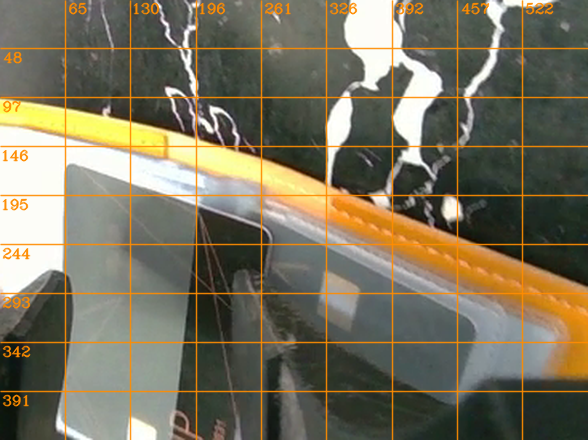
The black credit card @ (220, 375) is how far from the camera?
Roughly 6.6 inches
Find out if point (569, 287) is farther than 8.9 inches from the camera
No
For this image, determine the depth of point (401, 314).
Roughly 5.4 inches
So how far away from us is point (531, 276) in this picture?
Roughly 5.0 inches
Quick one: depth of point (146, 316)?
Roughly 6.6 inches
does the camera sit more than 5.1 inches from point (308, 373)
No
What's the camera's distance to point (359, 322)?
Roughly 5.6 inches
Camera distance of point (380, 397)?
Roughly 3.2 inches
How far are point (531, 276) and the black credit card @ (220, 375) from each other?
Roughly 3.0 inches
